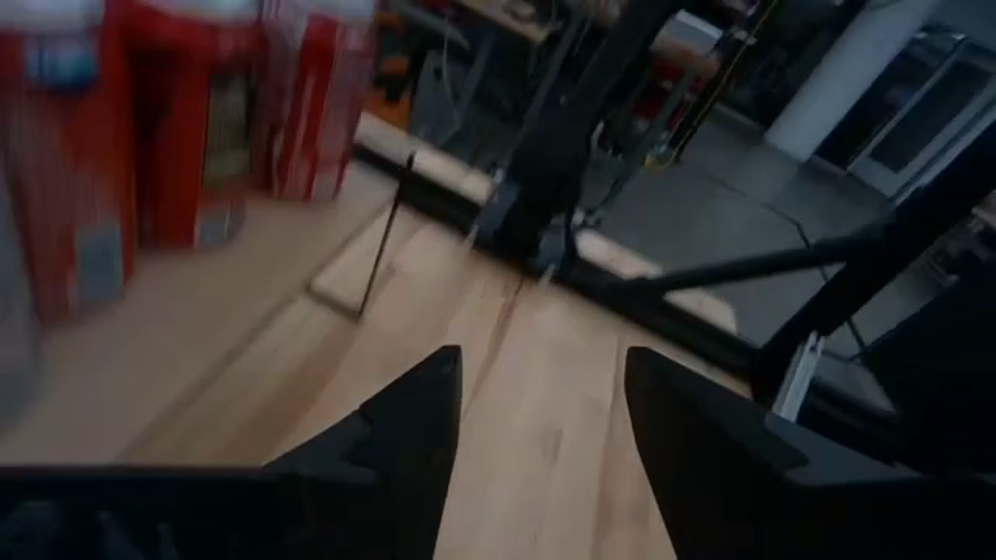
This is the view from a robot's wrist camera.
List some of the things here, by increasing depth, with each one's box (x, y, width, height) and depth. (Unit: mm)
1. red canister: [0, 0, 135, 322], 158 mm
2. red canister: [128, 0, 137, 247], 198 mm
3. red canister: [260, 0, 117, 201], 279 mm
4. white pillar: [766, 0, 176, 160], 4509 mm
5. glass door: [817, 25, 148, 145], 4617 mm
6. glass door: [851, 45, 145, 153], 4675 mm

